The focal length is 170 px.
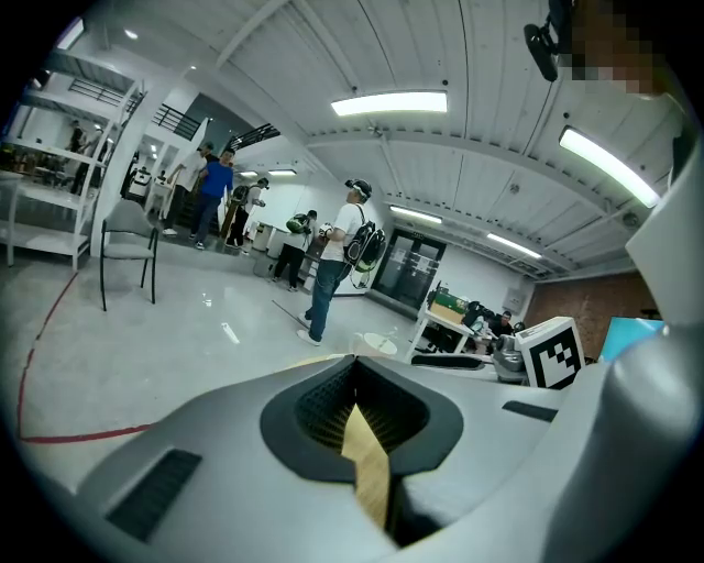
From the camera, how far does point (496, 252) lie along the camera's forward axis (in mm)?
4007

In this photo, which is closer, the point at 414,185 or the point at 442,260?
the point at 414,185

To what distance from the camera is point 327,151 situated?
3085mm

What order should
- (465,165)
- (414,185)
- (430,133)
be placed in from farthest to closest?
(414,185)
(465,165)
(430,133)

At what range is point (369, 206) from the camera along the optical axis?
149.47 inches

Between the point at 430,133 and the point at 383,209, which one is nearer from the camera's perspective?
the point at 430,133

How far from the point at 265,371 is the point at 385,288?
4243mm

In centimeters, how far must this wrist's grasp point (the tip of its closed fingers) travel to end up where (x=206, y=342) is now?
166.4

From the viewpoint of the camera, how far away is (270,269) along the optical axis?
132.15 inches

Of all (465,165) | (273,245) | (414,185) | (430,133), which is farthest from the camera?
(273,245)

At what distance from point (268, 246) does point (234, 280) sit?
2.098m

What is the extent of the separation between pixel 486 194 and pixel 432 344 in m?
2.838

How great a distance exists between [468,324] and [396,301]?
2867 millimetres

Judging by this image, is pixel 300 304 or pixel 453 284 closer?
pixel 300 304

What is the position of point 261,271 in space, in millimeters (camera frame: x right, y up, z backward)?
(-1930, 184, -3207)

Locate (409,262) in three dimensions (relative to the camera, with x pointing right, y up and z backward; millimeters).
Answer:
(1685, 531, -4840)

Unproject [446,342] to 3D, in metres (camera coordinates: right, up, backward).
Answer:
(1.337, -0.911, -2.146)

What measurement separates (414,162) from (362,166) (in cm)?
125.4

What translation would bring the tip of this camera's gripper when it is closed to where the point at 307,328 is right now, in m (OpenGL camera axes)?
(-0.626, -0.594, -2.018)

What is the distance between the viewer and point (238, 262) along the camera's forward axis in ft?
9.045

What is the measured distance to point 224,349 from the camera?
115.3 cm

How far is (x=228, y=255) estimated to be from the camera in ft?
8.409

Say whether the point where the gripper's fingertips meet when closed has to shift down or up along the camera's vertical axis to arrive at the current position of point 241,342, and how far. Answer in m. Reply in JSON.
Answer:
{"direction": "down", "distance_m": 0.537}

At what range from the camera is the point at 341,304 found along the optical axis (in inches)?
148.60

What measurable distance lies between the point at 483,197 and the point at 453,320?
2.462m

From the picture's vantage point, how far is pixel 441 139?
165.1cm

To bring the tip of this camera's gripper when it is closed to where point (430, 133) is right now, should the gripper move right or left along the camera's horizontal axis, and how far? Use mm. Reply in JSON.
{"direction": "right", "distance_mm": 1042}
